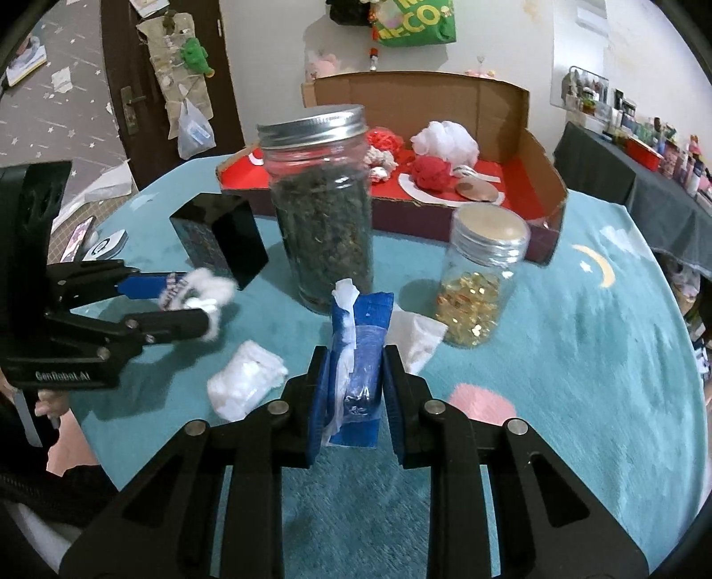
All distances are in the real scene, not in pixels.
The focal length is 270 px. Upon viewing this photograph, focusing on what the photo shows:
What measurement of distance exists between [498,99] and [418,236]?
288 mm

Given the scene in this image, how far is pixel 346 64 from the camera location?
1.017m

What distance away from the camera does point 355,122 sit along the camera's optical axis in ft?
0.369

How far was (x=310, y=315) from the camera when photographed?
18.9cm

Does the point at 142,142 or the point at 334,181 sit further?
the point at 142,142

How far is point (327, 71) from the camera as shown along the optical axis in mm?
1017

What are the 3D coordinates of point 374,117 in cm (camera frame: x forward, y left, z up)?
(40.3, -3.6, 28.1)

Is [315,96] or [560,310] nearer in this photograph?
[560,310]

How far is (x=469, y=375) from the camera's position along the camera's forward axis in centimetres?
14.4

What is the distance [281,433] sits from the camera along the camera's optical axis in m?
0.070

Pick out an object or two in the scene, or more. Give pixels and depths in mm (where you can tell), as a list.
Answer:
- open cardboard box (511, 133): 327 mm
- round table (600, 401)
- blue tissue pack (362, 352): 114 mm
- crumpled white tissue (416, 336): 150 mm

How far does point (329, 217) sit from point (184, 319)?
0.323ft

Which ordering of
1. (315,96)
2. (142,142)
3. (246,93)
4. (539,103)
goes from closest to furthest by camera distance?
(315,96) < (539,103) < (142,142) < (246,93)

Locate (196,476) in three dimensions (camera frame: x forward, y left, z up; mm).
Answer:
(45, 38, -46)

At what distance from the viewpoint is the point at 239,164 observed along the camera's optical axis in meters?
0.301

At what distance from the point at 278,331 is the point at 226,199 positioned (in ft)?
0.365

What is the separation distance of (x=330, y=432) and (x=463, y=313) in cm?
9.3

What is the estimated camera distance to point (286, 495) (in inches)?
4.07
